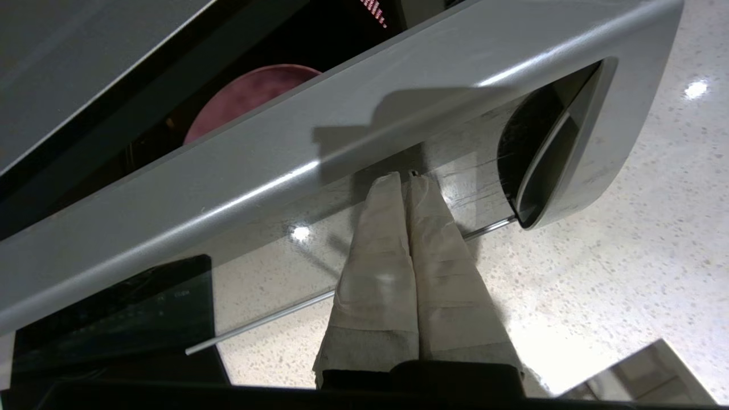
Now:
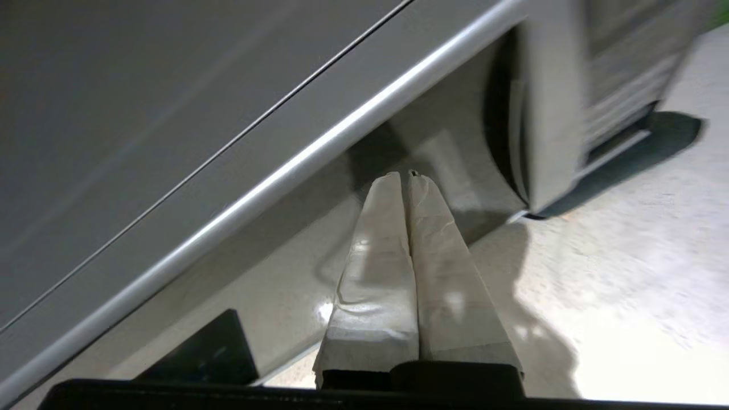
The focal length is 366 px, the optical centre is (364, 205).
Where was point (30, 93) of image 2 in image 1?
out of view
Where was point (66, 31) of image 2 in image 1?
out of view
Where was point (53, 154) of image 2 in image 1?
out of view
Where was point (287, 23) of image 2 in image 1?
out of view
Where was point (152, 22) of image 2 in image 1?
out of view
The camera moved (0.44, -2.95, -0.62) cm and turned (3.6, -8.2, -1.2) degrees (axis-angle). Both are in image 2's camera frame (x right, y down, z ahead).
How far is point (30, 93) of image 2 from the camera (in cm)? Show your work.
In image 1: out of view, so can't triangulate
Depth ≈ 25.7 cm
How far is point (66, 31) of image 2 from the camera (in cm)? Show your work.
In image 1: out of view, so can't triangulate
Depth ≈ 26.1 cm
